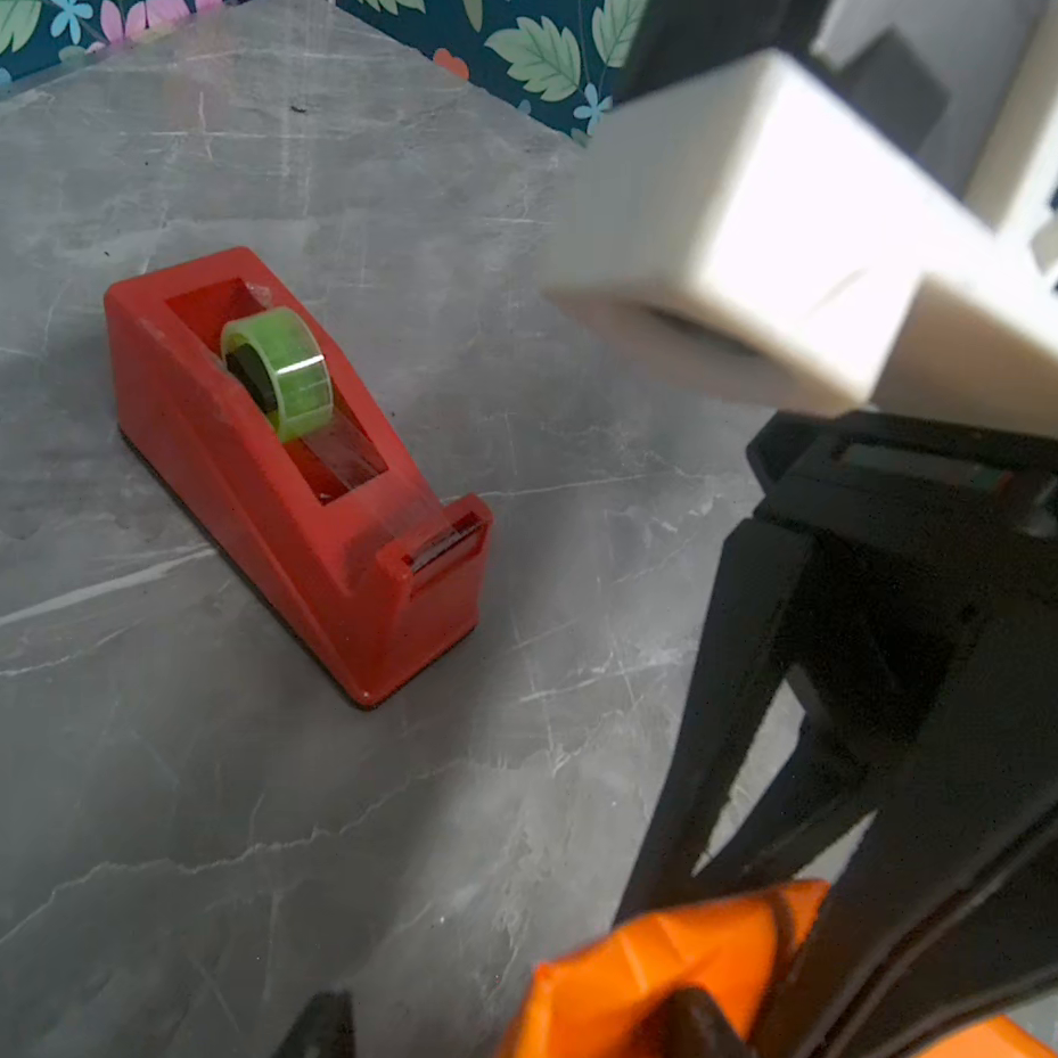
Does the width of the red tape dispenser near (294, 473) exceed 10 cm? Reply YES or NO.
NO.

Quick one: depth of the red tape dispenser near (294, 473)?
9.8 in.

